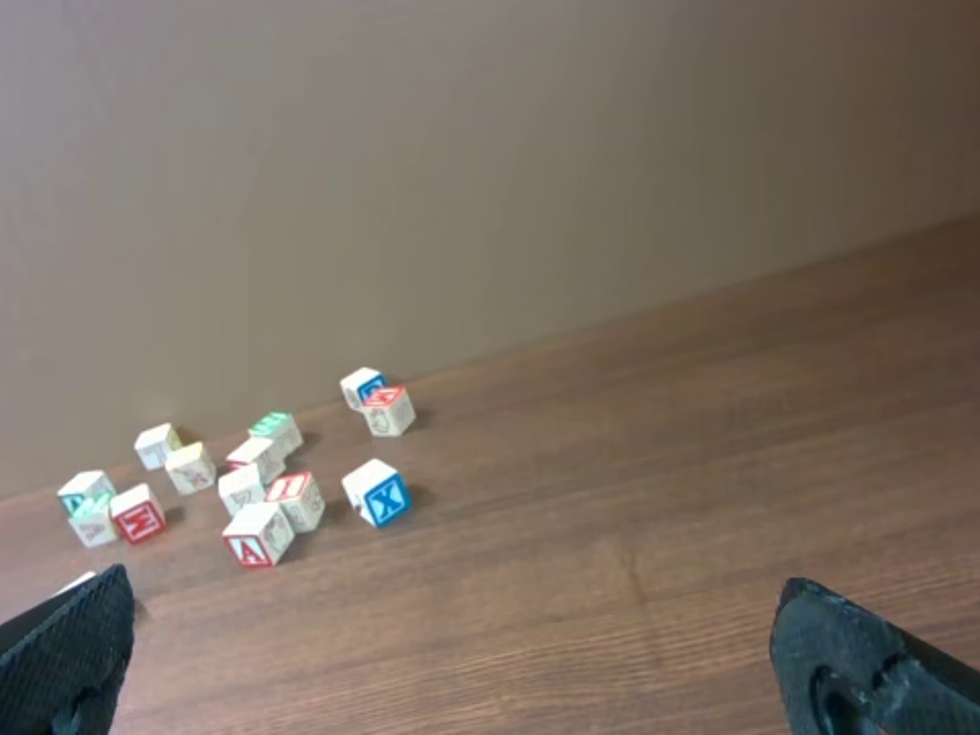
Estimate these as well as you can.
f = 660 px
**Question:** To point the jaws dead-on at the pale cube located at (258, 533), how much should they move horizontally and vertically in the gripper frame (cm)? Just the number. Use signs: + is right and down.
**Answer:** -12.7, 20.3

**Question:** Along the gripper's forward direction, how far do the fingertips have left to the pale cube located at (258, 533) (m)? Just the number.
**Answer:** 0.269

